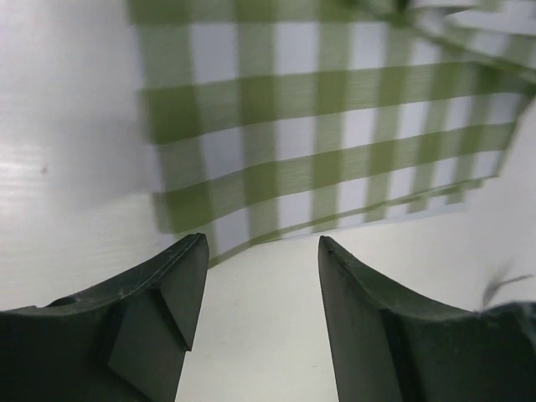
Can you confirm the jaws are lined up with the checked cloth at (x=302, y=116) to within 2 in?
Yes.

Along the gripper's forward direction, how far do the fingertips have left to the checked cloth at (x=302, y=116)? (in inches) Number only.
3.3

